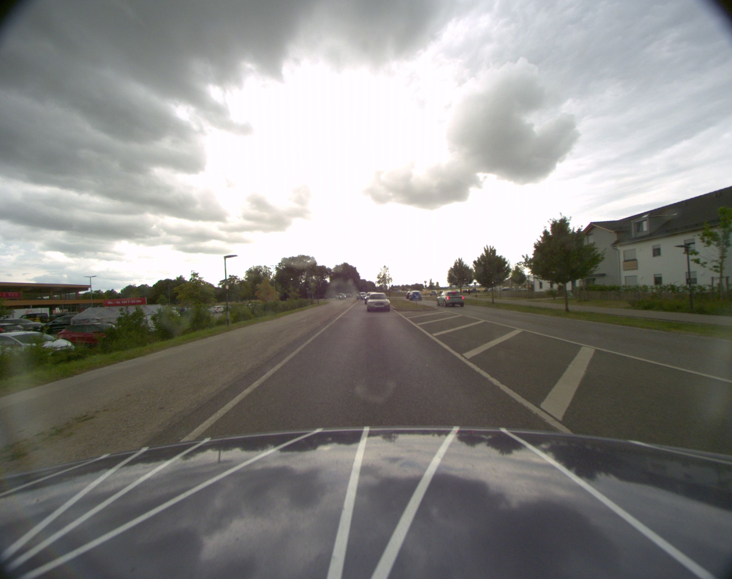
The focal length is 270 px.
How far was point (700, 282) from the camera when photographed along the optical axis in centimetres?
2280

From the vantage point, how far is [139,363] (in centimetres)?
792

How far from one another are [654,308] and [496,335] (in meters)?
18.1

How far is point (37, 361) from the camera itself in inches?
322

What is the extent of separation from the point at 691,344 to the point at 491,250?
26121mm

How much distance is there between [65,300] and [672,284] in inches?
3923

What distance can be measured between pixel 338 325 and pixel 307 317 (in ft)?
25.7

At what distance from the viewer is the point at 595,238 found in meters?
33.5

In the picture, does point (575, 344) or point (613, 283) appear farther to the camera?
point (613, 283)

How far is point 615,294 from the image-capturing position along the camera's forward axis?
26.7 meters

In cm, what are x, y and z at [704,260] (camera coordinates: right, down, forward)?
(2881, -243, 2243)

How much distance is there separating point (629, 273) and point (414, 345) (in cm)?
3505

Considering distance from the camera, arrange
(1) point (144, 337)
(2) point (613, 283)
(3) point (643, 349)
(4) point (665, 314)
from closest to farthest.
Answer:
(3) point (643, 349) → (1) point (144, 337) → (4) point (665, 314) → (2) point (613, 283)

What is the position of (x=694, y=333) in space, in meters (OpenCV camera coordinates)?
(11.99, 1.62, 9.58)

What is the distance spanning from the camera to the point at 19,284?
55065mm

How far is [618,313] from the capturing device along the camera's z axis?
59.7ft

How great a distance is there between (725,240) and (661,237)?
9.48 metres

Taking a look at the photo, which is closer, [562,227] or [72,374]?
[72,374]

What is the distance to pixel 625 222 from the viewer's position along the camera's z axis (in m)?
32.1

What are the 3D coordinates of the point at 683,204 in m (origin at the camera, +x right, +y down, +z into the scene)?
(32.75, -8.70, 27.33)

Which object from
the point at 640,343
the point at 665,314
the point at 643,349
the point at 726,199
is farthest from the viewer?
the point at 726,199

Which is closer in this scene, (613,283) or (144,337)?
(144,337)

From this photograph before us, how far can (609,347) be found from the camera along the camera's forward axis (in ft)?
23.3
